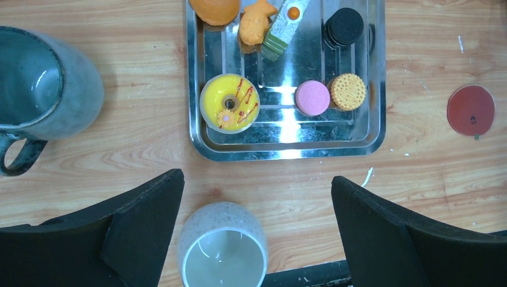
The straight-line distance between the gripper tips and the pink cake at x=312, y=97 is 21.0 centimetres.
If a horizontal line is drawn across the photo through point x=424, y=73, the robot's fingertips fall below it.
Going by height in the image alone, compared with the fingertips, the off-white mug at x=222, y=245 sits lower.
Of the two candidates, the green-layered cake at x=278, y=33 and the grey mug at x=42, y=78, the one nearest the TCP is the green-layered cake.
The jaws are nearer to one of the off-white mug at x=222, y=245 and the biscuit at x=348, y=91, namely the off-white mug.
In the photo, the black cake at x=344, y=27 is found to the right of the gripper.
